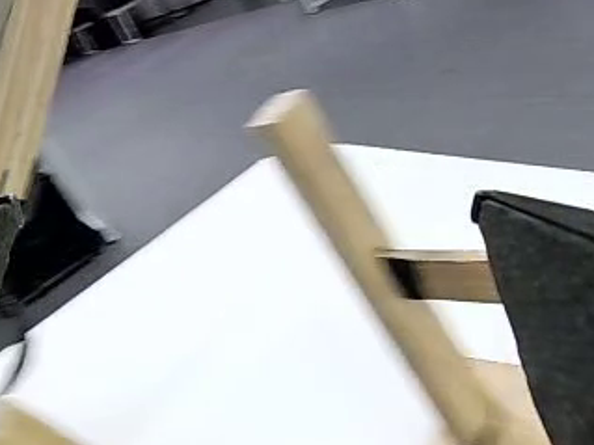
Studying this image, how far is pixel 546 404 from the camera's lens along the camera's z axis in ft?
0.285

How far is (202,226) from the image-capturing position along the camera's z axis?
30.59 inches

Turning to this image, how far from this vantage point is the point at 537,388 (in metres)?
0.090

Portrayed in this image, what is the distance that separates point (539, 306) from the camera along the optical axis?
3.40 inches

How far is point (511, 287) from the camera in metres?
0.095

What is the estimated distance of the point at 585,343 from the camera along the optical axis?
0.075 metres

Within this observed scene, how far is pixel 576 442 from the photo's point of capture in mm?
80

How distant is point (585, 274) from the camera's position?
0.074 metres

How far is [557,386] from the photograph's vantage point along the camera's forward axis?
0.083 metres

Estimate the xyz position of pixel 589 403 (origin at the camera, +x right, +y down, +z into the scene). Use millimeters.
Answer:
(36, 22, 76)
